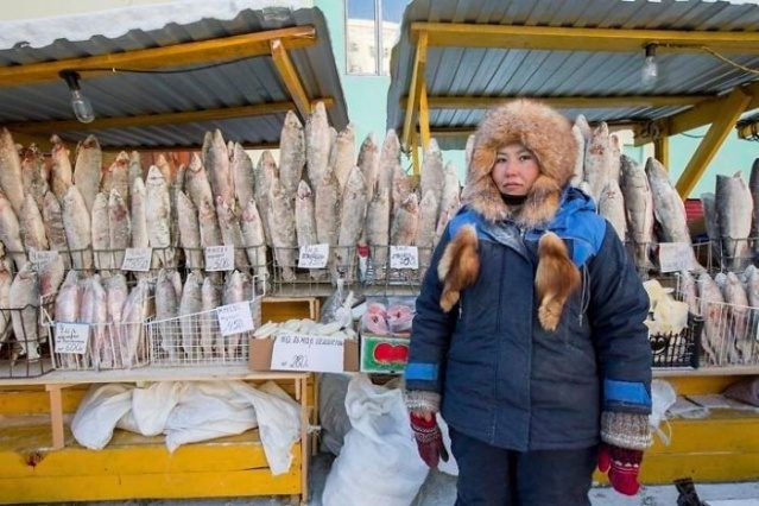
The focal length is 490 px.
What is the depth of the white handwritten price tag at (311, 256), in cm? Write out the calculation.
Edge pixels: (298, 256), (328, 256)
True span: about 16.9 cm
Apparent span = 328 - 298 = 30 px
Depth = focal length * true span / apparent span = 490 * 16.9 / 30 = 276.0 cm
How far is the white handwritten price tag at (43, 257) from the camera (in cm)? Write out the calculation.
Edge pixels: (28, 256), (58, 255)
True span: about 17.0 cm
Apparent span = sqrt((58 - 28)^2 + (256 - 255)^2) = 30 px
Depth = focal length * true span / apparent span = 490 * 17.0 / 30 = 277.7 cm
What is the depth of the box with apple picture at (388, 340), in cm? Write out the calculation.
Edge pixels: (384, 296), (384, 374)
True span: about 39.1 cm
Apparent span = 374 - 296 = 78 px
Depth = focal length * true span / apparent span = 490 * 39.1 / 78 = 245.6 cm
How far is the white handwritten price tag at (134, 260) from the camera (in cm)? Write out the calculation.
Edge pixels: (123, 260), (151, 260)
True span: about 16.1 cm
Apparent span = 151 - 123 = 28 px
Depth = focal length * true span / apparent span = 490 * 16.1 / 28 = 281.8 cm
